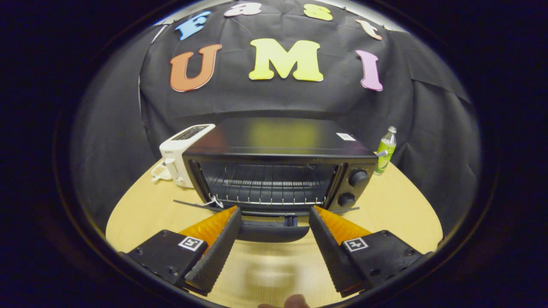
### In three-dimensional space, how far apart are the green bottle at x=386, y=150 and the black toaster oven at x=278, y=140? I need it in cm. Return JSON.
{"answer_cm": 38.9}

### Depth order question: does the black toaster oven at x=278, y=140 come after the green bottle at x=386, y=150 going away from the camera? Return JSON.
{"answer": false}

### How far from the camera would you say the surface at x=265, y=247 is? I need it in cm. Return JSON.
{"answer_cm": 20.8}

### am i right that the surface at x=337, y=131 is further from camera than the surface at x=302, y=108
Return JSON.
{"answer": false}

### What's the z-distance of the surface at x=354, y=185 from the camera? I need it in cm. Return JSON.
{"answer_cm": 19.8}

